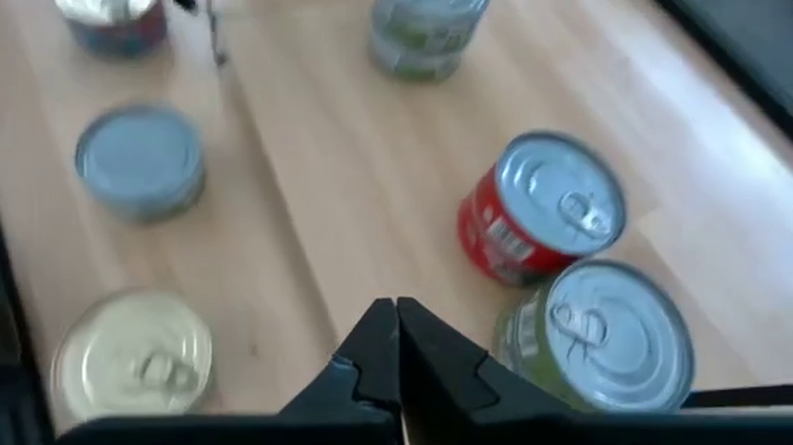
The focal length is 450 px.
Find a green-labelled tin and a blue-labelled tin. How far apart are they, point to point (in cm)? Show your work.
Green-labelled tin: pixel (428, 26), depth ~ 33.6 cm
Blue-labelled tin: pixel (139, 147), depth ~ 32.6 cm
Offset in the image plane ~ 23.1 cm
Depth offset = 33.6 - 32.6 = 1.0 cm
Straight-line distance = sqrt(offset in the image plane**2 + depth offset**2) = sqrt(23.1**2 + 1.0**2) = 23.1 cm
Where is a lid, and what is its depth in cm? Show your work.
Pixel: (558, 184)
Opposite edges: (511, 143), (611, 242)
Size in pixels = sqrt((611 - 511)**2 + (242 - 143)**2) = 141 px
Physical size ~ 8.4 cm
Depth = focal length * physical size / size in pixels = 450 * 8.4 / 141 = 26.8 cm
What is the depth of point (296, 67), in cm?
36.9
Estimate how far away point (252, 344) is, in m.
0.316
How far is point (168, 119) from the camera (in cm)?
34.1
